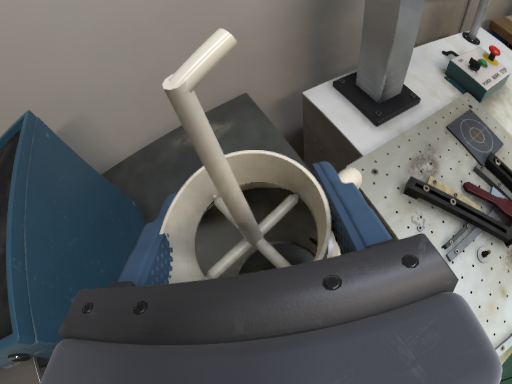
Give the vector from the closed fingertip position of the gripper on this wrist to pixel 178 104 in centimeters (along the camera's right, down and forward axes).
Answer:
(-1.1, -1.7, -10.5)

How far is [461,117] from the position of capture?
1.346 feet

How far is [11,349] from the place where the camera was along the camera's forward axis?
0.342 ft

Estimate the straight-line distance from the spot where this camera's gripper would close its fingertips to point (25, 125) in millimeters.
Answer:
277

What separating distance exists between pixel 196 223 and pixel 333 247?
7.8 centimetres

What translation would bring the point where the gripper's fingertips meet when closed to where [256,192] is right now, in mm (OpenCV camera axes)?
(4, 0, 77)

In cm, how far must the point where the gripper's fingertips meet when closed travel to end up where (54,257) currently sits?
19.4

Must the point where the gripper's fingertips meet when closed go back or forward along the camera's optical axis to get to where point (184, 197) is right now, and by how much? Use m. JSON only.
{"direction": "back", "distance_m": 0.027}

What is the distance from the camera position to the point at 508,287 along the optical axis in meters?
0.262

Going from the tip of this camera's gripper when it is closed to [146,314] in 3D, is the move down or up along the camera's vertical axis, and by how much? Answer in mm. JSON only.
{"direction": "down", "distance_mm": 32}

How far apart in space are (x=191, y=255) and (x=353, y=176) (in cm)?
14.2

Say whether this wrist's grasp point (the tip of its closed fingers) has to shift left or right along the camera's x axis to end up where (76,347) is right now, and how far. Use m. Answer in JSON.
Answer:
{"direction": "left", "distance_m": 0.044}

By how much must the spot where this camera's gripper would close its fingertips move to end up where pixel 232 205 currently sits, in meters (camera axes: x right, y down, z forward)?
(-0.004, 0.005, -0.064)

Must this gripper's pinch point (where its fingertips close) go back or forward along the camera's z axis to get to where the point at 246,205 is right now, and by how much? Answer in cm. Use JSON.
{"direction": "back", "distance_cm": 5.7}

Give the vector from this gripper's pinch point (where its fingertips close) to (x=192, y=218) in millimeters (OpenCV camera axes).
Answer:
(-30, 14, -17)

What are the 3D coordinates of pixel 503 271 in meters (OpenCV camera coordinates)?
(0.406, 0.131, 0.276)

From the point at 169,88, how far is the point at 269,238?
1.066ft

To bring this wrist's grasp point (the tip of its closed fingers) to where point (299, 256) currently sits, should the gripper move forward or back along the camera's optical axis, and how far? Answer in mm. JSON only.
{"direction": "forward", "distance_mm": 246}

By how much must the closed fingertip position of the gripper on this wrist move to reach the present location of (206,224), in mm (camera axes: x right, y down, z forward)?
(-39, 28, 71)

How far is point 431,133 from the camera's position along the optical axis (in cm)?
41.2
